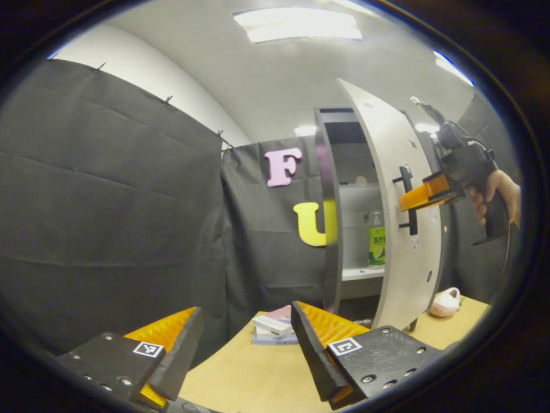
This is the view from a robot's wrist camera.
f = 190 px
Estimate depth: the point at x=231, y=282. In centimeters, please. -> 112.5 cm
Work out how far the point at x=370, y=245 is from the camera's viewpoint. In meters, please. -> 0.577 m
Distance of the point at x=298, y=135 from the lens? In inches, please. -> 125.5 in
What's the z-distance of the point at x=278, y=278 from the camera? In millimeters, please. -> 1083 mm
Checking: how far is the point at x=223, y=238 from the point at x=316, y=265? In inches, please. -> 26.4 in
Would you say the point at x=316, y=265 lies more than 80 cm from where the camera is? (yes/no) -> Yes
